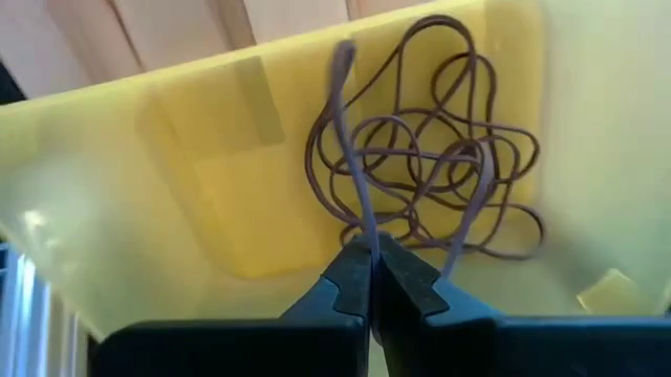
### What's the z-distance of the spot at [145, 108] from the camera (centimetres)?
13.7 cm

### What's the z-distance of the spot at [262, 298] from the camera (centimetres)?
17.9 cm

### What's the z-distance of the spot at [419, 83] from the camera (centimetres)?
13.9 cm

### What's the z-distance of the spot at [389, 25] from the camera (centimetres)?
12.8 cm

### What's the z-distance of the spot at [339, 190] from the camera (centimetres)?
16.0 cm

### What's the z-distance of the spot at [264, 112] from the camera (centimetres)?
14.2 cm

